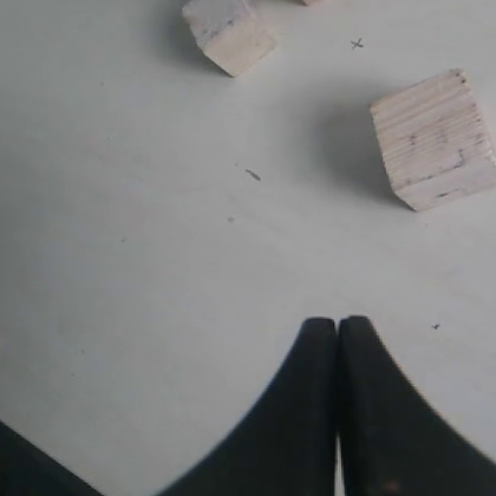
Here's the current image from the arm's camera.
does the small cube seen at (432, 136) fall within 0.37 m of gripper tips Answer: yep
